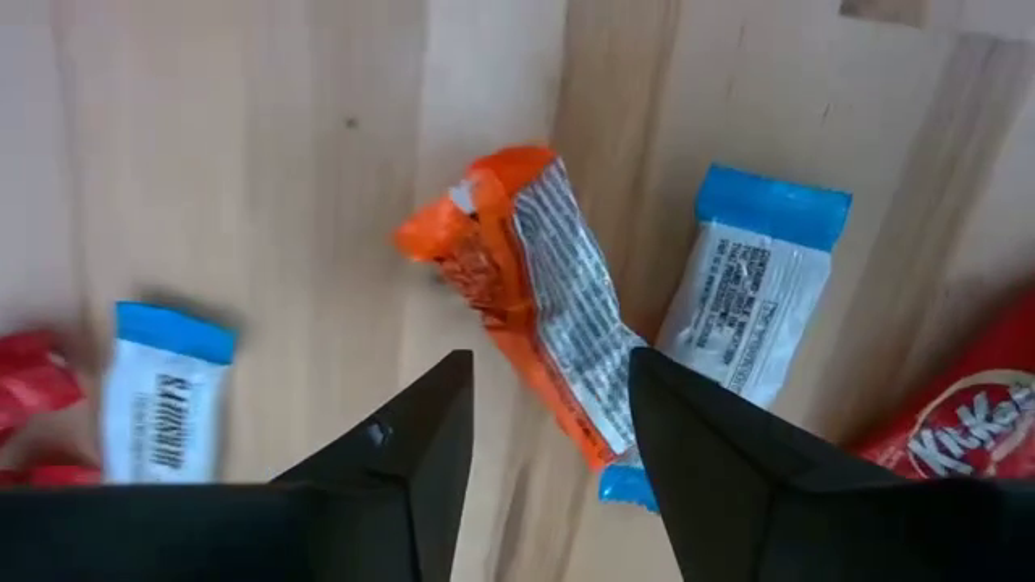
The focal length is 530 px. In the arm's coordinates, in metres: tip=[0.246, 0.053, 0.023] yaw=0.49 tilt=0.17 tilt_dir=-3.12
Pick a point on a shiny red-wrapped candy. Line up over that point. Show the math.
Shiny red-wrapped candy: pixel (971, 424)
Where the gripper would land: (566, 362)
Gap right in the picture ≈ 0.093 m
Gap up in the picture ≈ -0.015 m
Picture right, in the arm's axes = (cos(yaw), sin(yaw)) = (cos(0.49), sin(0.49)) = (0.882, 0.471)
Picture up, in the arm's axes = (-sin(yaw), cos(yaw)) = (-0.471, 0.882)
Move = gap right * picture right + gap up * picture up = 0.093 * (0.882, 0.471) + (-0.015) * (-0.471, 0.882) = (0.089, 0.031) m
Goal = tip + move = (0.246, 0.053) + (0.089, 0.031) = (0.335, 0.084) m
Length of the move = sqrt(0.089^2 + 0.031^2) = 0.094 m
Lined up to begin with (within 0.02 m)? 0.094 >= 0.02, so no
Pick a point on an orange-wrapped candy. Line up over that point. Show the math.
Orange-wrapped candy: pixel (529, 317)
Where the gripper would land: (566, 362)
Gap right in the picture ≈ -0.008 m
Gap up in the picture ≈ 0.010 m
Picture right, in the arm's axes = (cos(yaw), sin(yaw)) = (cos(0.49), sin(0.49)) = (0.882, 0.471)
Picture up, in the arm's axes = (-sin(yaw), cos(yaw)) = (-0.471, 0.882)
Move = gap right * picture right + gap up * picture up = -0.008 * (0.882, 0.471) + 0.010 * (-0.471, 0.882) = (-0.012, 0.005) m
Goal = tip + move = (0.246, 0.053) + (-0.012, 0.005) = (0.234, 0.058) m
Length of the move = sqrt((-0.012)^2 + 0.005^2) = 0.013 m
Lined up to begin with (within 0.02 m)? 0.013 < 0.02, so yes
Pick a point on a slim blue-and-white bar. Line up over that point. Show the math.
Slim blue-and-white bar: pixel (747, 286)
Where the gripper would land: (566, 362)
Gap right in the picture ≈ 0.040 m
Gap up in the picture ≈ 0.015 m
Picture right, in the arm's axes = (cos(yaw), sin(yaw)) = (cos(0.49), sin(0.49)) = (0.882, 0.471)
Picture up, in the arm's axes = (-sin(yaw), cos(yaw)) = (-0.471, 0.882)
Move = gap right * picture right + gap up * picture up = 0.040 * (0.882, 0.471) + 0.015 * (-0.471, 0.882) = (0.028, 0.032) m
Goal = tip + move = (0.246, 0.053) + (0.028, 0.032) = (0.274, 0.085) m
Length of the move = sqrt(0.028^2 + 0.032^2) = 0.043 m
Lined up to begin with (within 0.02 m)? 0.043 >= 0.02, so no
